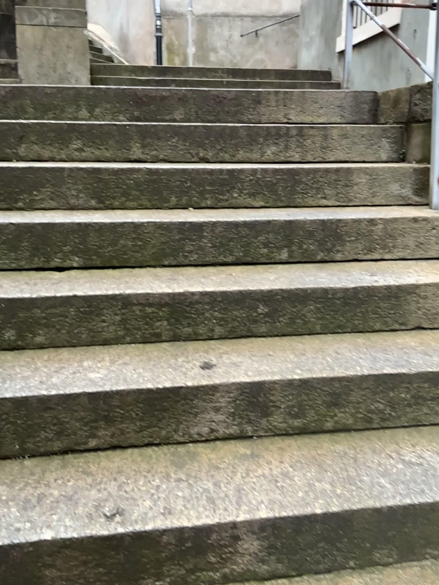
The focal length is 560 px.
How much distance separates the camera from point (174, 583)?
1.19m

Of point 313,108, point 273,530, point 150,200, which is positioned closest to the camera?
point 273,530

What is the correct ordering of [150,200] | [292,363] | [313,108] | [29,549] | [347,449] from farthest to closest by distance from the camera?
1. [313,108]
2. [150,200]
3. [292,363]
4. [347,449]
5. [29,549]

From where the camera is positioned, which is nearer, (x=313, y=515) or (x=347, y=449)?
(x=313, y=515)

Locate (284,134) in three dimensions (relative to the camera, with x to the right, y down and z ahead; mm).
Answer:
(302, -735, 2611)

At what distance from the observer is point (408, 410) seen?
154 cm

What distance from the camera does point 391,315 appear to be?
181 centimetres

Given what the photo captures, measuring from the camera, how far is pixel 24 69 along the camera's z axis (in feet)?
13.0

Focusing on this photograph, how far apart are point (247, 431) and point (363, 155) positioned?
61.4 inches

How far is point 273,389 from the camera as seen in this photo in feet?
4.83

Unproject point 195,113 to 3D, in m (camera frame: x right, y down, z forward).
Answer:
(-0.12, -0.87, 2.73)

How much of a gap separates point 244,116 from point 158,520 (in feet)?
6.83

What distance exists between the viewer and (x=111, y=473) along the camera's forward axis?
1.34m

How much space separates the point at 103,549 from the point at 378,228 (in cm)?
146

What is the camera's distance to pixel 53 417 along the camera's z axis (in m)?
1.38

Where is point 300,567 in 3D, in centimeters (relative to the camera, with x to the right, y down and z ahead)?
(18, 60, 123)

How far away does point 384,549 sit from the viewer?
1260mm

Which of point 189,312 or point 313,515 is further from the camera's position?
point 189,312

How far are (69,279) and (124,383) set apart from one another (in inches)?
20.2

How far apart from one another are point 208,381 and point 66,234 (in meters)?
0.79

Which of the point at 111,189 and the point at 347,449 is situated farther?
the point at 111,189

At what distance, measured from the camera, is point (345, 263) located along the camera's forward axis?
2.06 meters

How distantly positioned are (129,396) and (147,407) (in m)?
0.05
